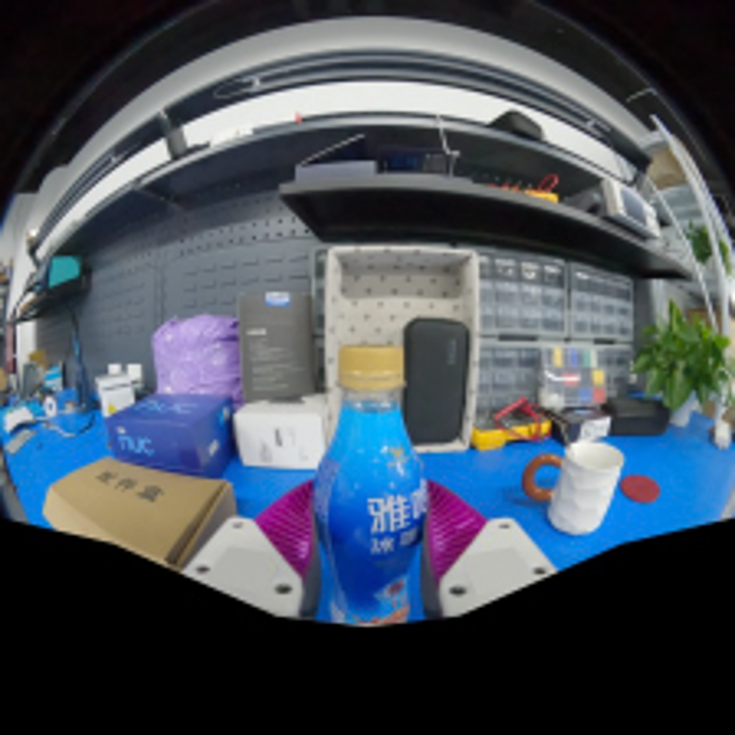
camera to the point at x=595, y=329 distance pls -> 53.5 centimetres.
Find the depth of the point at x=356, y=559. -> 11.6 centimetres.
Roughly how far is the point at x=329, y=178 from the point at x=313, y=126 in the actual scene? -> 23.4 centimetres.
